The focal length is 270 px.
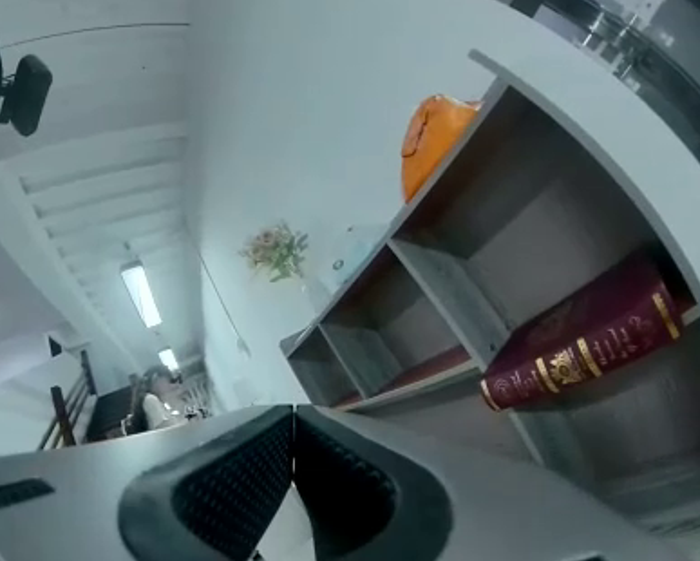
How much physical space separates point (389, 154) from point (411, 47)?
19.8 cm

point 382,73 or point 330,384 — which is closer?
point 382,73

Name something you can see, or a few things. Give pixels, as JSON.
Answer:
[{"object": "book", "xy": [579, 335]}]

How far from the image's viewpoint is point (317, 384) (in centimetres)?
89.4

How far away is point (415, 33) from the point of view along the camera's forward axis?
1.216 ft

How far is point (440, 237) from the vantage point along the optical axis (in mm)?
473

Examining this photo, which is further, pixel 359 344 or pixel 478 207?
pixel 359 344

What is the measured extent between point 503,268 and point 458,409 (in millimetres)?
343

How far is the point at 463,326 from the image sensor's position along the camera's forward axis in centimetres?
37.8

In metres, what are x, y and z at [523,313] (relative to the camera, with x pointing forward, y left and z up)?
(0.418, -0.281, -0.054)

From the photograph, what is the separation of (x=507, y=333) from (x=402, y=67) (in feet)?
1.574

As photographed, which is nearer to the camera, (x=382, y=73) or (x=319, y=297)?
(x=382, y=73)

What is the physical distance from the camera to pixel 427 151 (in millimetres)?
343

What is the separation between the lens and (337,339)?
2.128 ft

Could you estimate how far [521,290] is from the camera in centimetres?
41.1

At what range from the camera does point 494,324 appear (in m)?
0.413

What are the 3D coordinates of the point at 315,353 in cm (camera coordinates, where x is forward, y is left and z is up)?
(91.4, 11.3, -25.1)

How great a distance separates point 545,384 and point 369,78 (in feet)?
1.859
